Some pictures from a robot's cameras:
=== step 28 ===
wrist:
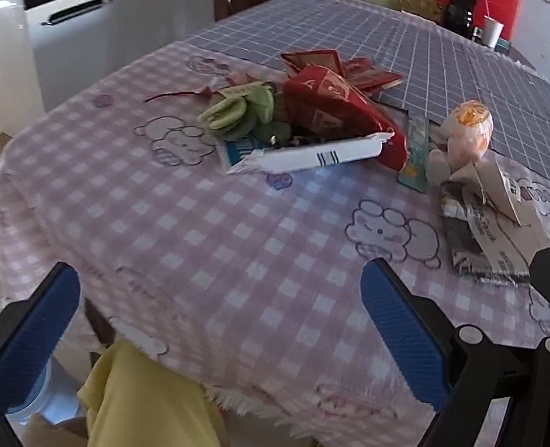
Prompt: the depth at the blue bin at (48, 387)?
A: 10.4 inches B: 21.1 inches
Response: B

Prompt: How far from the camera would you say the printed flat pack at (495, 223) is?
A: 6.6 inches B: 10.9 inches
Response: B

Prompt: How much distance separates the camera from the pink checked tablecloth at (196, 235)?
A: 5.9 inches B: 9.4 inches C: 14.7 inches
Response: B

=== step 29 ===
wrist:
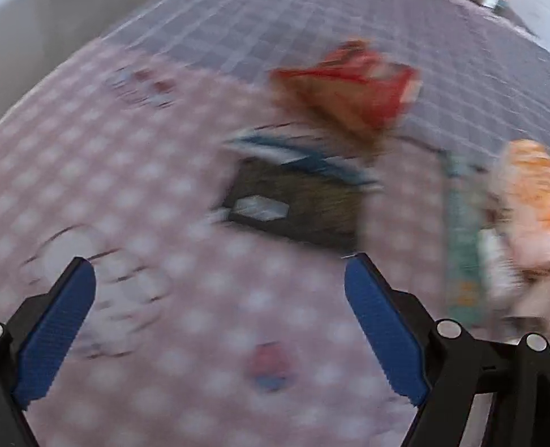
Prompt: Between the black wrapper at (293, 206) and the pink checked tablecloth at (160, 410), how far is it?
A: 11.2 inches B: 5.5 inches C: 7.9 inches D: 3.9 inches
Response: B

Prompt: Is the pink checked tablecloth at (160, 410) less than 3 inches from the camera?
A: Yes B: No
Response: B

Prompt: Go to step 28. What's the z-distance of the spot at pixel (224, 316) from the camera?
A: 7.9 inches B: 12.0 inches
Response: A

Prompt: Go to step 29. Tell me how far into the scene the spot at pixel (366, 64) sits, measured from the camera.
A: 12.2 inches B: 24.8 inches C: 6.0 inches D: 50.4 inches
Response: A

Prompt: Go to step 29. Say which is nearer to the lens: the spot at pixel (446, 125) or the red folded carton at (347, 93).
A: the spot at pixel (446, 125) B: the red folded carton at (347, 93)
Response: B

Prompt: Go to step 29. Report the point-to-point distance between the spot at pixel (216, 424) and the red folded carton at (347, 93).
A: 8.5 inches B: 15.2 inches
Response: A

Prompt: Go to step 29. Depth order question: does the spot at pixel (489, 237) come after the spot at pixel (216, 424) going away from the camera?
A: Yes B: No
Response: A

